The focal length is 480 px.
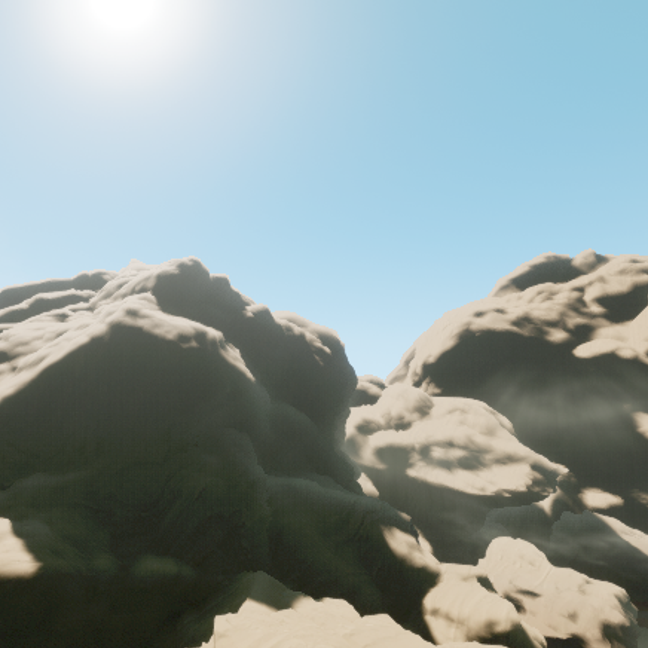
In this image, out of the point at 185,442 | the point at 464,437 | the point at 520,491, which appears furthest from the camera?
the point at 464,437

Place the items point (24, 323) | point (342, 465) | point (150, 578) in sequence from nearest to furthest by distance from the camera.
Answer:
point (150, 578) → point (24, 323) → point (342, 465)

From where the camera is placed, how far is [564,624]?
48508 mm

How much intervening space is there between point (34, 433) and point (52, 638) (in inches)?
566

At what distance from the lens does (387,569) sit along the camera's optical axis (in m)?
40.1

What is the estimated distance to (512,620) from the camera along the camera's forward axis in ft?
112

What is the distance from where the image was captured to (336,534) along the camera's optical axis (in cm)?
4115

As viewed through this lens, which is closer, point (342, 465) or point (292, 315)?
point (342, 465)

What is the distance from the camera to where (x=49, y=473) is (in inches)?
1241

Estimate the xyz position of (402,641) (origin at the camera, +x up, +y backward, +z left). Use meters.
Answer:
(-15.50, -25.59, -3.73)

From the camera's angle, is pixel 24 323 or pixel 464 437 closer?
pixel 24 323

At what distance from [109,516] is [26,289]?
42.9 meters

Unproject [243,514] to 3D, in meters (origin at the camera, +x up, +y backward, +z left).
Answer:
(-12.98, -34.08, 5.70)

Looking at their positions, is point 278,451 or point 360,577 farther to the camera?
point 278,451

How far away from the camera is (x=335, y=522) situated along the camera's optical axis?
4199cm

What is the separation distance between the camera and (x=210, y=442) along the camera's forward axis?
3884 centimetres

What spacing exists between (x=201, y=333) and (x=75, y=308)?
18.0 metres

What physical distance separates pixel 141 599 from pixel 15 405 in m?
15.8

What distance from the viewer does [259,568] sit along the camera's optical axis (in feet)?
111

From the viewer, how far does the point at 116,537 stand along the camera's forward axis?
30000 millimetres

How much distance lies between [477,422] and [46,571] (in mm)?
71909

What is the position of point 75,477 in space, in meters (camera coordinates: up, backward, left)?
(-9.92, -31.43, 16.31)

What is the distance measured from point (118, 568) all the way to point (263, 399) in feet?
73.1
